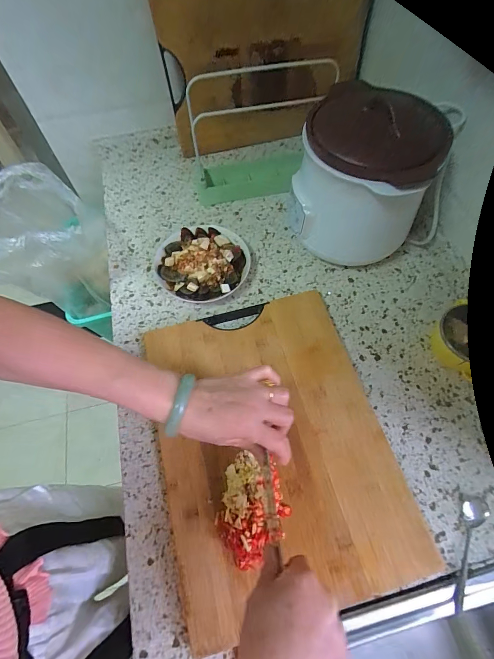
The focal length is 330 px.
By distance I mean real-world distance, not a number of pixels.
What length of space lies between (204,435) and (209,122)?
62.4 cm

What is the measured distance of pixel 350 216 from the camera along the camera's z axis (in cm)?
48.2

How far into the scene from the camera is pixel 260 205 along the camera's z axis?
2.198ft

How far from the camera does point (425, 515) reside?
1.360ft

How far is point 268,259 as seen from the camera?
2.009 ft

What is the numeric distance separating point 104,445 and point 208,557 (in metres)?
0.999

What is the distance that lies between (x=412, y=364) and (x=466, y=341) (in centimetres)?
7.9

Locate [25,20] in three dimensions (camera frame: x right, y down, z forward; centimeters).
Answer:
(-47.2, -65.7, 69.7)

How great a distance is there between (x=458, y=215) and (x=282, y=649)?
23.98 inches

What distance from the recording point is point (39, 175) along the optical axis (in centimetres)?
62.4

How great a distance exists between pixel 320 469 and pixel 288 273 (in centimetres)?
33.1

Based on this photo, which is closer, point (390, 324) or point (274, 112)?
point (390, 324)

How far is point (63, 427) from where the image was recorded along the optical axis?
124.5 cm

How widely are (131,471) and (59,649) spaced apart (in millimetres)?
183

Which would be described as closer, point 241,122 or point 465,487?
point 465,487

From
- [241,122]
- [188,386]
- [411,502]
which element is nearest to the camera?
[188,386]

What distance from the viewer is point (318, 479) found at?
415 millimetres

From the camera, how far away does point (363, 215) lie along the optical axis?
477 millimetres

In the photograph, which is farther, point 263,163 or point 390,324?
point 263,163

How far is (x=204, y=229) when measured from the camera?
0.619m

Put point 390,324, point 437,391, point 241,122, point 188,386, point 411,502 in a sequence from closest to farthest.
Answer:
point 188,386, point 411,502, point 437,391, point 390,324, point 241,122

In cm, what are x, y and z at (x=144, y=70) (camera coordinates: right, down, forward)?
(-21.4, -53.9, 68.2)

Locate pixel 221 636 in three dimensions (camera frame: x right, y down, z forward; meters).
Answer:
(-0.027, 0.326, 0.347)
